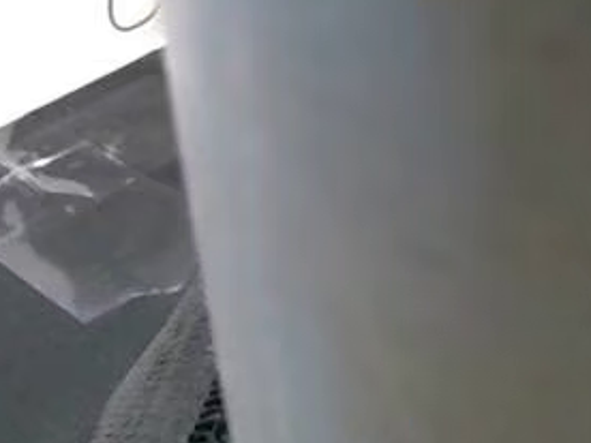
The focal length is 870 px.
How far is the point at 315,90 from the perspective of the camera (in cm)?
4.5

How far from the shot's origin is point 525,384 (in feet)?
0.17

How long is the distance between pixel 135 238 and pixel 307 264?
25.2 centimetres

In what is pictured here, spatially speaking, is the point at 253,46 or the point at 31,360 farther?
the point at 31,360

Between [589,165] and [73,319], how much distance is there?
0.25m

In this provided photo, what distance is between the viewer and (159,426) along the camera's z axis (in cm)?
7.1

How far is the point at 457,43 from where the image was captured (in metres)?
0.04

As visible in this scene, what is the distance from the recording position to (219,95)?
5.1cm

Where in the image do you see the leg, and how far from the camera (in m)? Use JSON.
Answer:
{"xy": [589, 88], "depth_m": 0.040}

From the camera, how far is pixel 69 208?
12.42 inches

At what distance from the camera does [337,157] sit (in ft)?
0.15

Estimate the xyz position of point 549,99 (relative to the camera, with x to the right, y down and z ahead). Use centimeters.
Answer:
(1.2, -0.6, 4.1)

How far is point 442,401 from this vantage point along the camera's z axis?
0.174 feet

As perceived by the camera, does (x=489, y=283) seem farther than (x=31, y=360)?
No

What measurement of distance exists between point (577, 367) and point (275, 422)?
0.02 m

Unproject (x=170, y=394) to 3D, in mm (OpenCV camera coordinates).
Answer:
(-9, 13, 72)

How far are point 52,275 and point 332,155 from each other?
25.5 cm
